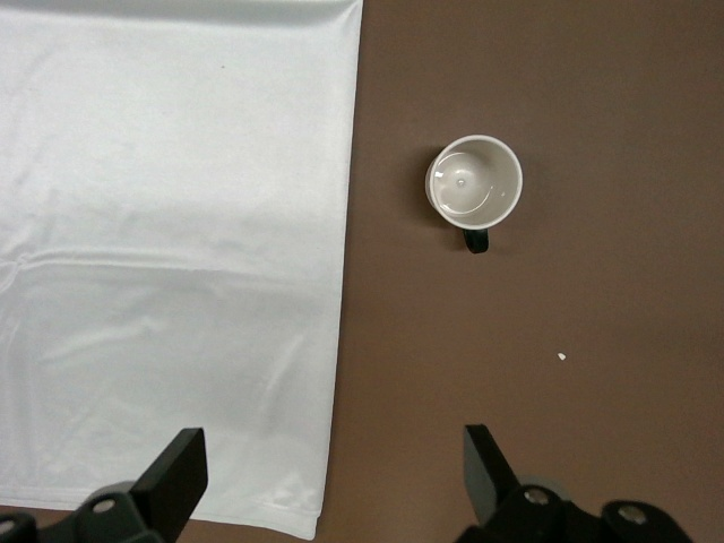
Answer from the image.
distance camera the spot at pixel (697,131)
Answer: 506 mm
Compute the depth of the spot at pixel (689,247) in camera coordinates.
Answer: 532 mm
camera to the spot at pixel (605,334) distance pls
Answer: 558 mm
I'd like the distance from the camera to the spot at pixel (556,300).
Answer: 552 mm
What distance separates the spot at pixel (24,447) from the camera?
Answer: 615 mm
